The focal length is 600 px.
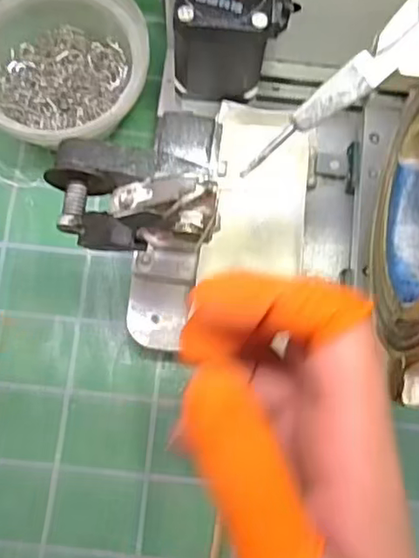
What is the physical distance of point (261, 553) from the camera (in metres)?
0.152

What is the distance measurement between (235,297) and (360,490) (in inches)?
2.50

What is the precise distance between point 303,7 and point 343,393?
0.214m

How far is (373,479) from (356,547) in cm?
1.8

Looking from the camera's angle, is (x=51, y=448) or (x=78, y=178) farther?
(x=51, y=448)

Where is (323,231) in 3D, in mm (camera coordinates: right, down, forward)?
(61, -25, 322)

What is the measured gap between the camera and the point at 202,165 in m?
0.214

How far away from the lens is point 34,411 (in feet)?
1.010

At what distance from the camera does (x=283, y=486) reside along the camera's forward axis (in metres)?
0.155

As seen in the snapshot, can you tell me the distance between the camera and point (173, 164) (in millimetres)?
208

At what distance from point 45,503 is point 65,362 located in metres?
0.070

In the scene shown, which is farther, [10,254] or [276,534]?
[10,254]

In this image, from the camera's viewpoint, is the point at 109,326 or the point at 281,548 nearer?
the point at 281,548

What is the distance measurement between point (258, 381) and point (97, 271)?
0.142m

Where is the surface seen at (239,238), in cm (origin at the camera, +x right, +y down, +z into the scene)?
(1.5, -2.1, 31.2)

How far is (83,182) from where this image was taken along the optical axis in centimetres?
20.6

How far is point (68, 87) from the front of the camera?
320 mm

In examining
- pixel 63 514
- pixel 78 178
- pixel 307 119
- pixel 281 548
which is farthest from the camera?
pixel 63 514

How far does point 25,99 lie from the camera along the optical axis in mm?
321

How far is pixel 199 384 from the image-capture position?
155 millimetres

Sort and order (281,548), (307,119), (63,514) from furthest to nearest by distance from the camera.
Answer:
1. (63,514)
2. (307,119)
3. (281,548)

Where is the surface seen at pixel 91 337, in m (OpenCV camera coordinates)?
(-0.063, 0.031, 0.319)

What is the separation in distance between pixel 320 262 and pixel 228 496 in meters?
0.183
